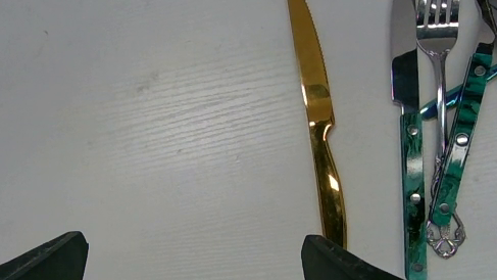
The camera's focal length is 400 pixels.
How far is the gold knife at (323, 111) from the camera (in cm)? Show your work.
Real size ≈ 1.8 cm
Edge pixels: (307, 114), (332, 110)
Size in the image = √((332 - 307)² + (114 - 110)²) = 25 px
Depth = focal length × real size / size in the image = 400 × 1.8 / 25 = 28.8 cm
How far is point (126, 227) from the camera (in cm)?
31.3
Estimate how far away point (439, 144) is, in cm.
26.5
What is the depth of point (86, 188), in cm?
32.2
